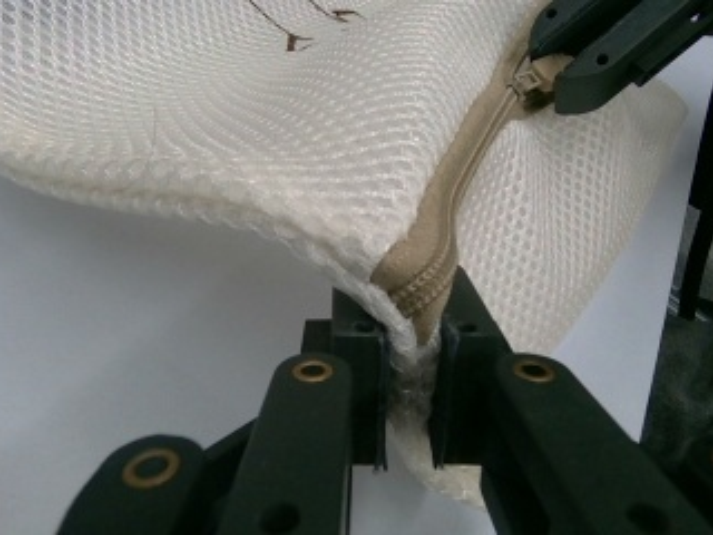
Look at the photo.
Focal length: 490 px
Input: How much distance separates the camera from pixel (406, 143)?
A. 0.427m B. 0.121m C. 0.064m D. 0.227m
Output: B
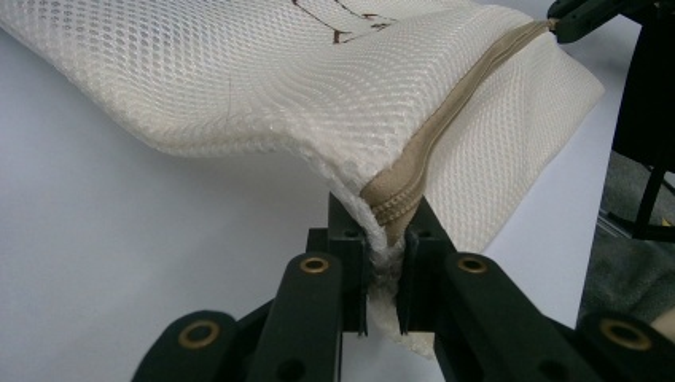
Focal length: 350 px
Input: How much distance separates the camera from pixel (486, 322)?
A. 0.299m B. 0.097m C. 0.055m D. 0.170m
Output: C
